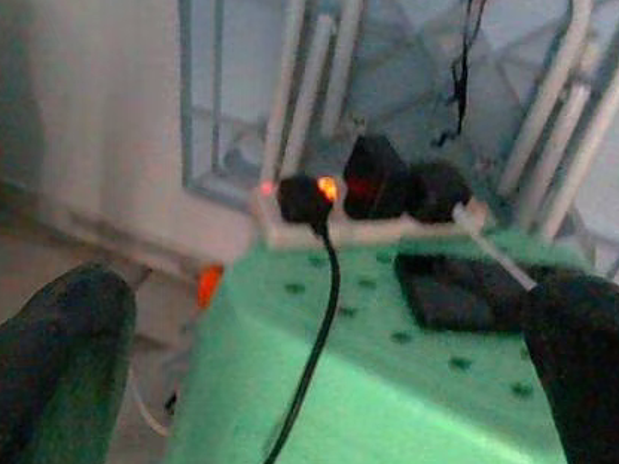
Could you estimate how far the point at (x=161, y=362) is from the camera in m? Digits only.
1.088
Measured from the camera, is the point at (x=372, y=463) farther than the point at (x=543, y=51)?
no
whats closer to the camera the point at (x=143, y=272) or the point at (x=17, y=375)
point at (x=17, y=375)
